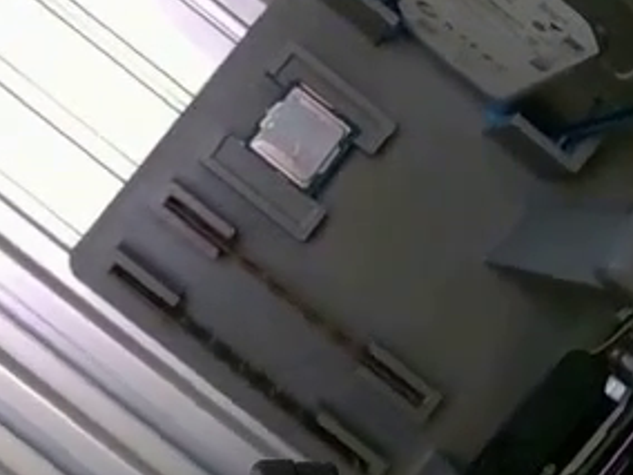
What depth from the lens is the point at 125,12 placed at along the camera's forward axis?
0.378 m

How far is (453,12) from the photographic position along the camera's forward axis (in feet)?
1.078

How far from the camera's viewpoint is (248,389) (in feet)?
1.250

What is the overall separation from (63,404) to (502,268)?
198 millimetres

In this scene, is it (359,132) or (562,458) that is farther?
(359,132)

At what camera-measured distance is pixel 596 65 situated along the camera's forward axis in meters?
0.292

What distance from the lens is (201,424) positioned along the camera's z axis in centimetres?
38.8

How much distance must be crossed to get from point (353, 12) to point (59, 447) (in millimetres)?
227

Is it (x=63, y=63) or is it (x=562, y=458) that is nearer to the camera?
(x=562, y=458)

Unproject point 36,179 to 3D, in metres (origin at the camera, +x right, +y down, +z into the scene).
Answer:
(-0.123, -0.025, 0.376)

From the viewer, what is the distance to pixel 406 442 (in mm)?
390

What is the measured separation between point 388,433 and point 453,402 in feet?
0.103

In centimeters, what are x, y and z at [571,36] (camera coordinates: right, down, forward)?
(8.0, -6.4, 28.6)

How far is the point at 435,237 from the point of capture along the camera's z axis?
389mm

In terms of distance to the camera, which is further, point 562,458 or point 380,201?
point 380,201

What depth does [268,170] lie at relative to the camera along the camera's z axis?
0.371 metres

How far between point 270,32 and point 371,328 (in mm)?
135

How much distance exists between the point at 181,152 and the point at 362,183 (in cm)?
7.9

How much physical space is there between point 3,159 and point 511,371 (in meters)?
0.241

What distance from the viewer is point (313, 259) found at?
38.2 centimetres

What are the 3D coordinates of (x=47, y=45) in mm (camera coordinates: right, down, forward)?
(-117, -84, 374)
